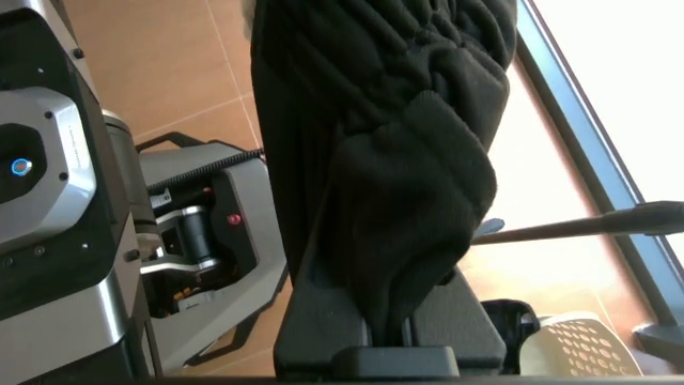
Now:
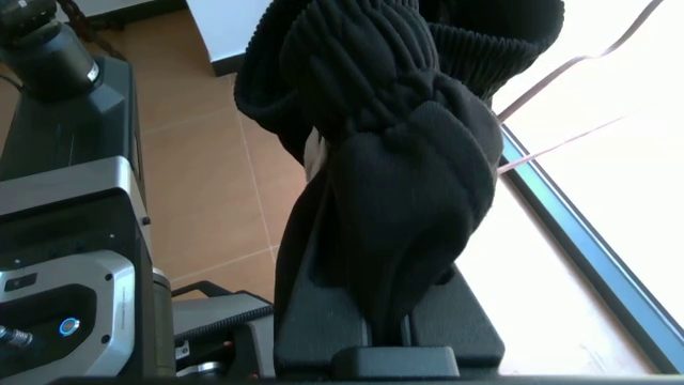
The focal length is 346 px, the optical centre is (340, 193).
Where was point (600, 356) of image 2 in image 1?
[548, 191]
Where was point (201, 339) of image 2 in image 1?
[180, 187]
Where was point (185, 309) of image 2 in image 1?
[159, 159]
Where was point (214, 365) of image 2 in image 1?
[197, 208]
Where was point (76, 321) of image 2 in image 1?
[27, 162]
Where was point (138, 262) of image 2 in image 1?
[79, 99]
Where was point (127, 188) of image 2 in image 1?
[41, 10]
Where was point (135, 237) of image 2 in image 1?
[68, 72]
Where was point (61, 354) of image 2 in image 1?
[20, 192]
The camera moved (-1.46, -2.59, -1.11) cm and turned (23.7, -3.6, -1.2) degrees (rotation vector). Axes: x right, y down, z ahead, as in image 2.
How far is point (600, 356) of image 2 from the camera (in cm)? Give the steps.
In image 1: (548, 191)
Lens distortion: small
Corrected for the turn = (548, 191) rotated by (-23.7, 3.6, 1.2) degrees = (599, 351)
Shift in y = 351 - 356 = -5 px, too small to triangulate
Depth by eye ~ 97.3 cm
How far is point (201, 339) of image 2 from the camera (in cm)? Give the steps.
In image 1: (180, 187)
Lens distortion: small
Corrected for the turn = (180, 187) rotated by (-23.7, 3.6, 1.2) degrees = (193, 332)
Shift in x = 193 - 201 = -8 px, too small to triangulate
Depth by eye ~ 84.2 cm
